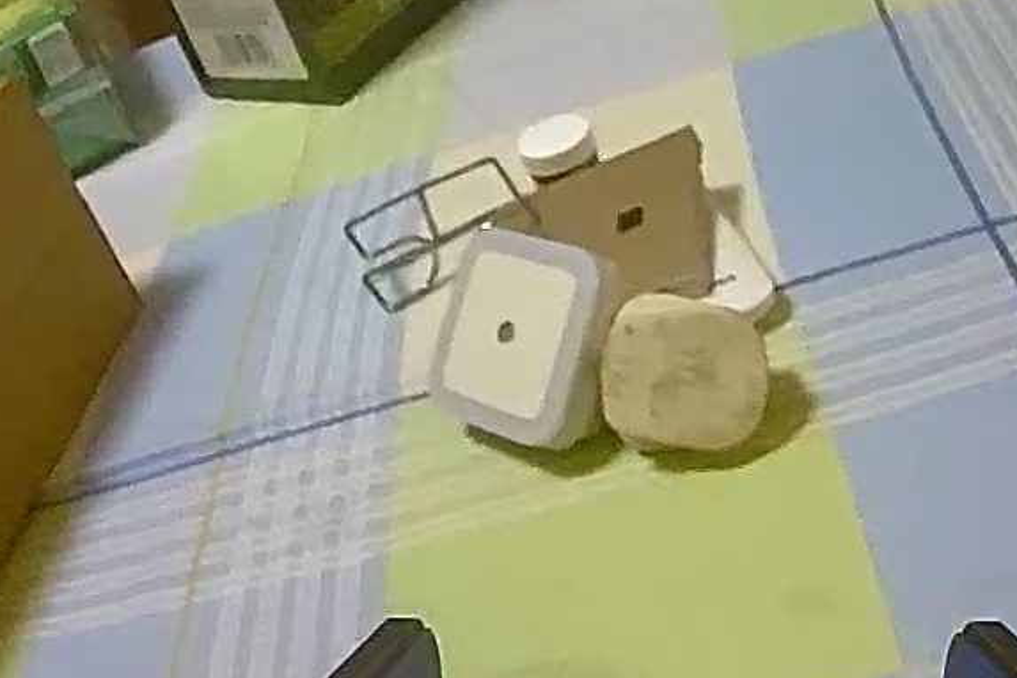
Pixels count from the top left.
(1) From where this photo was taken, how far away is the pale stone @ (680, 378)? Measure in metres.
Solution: 0.402 metres
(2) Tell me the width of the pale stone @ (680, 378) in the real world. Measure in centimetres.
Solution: 5.1 centimetres
